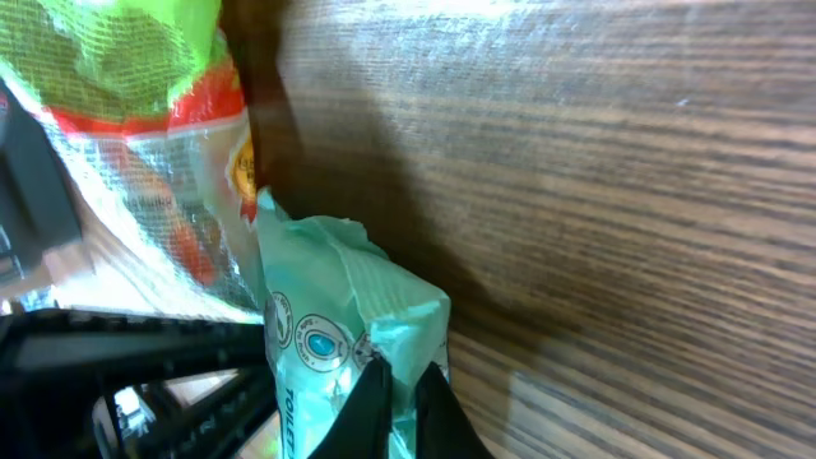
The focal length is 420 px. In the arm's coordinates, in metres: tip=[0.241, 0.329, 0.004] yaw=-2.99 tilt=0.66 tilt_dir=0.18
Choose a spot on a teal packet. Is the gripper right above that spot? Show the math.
Teal packet: pixel (355, 310)
Where the gripper would land: (446, 339)
Error right in the image ≈ -0.011 m
Error up in the image ≈ 0.017 m
Image right, in the arm's axes = (cos(yaw), sin(yaw)) = (cos(-2.99), sin(-2.99)) = (-0.989, -0.151)
Image up, in the arm's axes = (-sin(yaw), cos(yaw)) = (0.151, -0.989)
Move = error right × image right + error up × image up = -0.011 × (-0.989, -0.151) + 0.017 × (0.151, -0.989) = (0.013, -0.015) m
New position = tip + move = (0.241, 0.329) + (0.013, -0.015) = (0.254, 0.314) m
Length of the move = √(0.013² + (-0.015)²) = 0.01985 m
Lined up (within 0.02 m)? 0.01985 < 0.02, so yes
